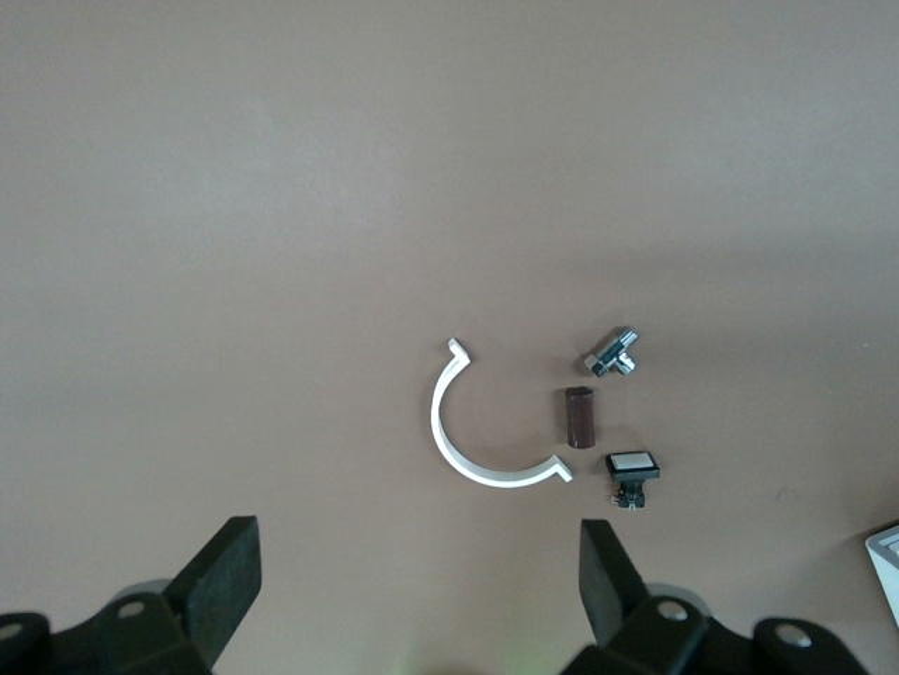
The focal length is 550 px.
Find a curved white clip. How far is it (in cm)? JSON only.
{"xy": [497, 478], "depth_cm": 59.8}
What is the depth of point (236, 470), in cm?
62.1
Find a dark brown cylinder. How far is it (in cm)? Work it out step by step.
Pixel: (579, 397)
Endpoints: (579, 387), (581, 447)
Span in the image = √((581 - 579)² + (447 - 387)²) = 60 px
Physical span ≈ 6.5 cm
Depth = focal length · physical span / span in the image = 550 · 6.5 / 60 = 59.6 cm
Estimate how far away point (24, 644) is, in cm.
9.3
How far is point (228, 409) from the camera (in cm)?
60.4
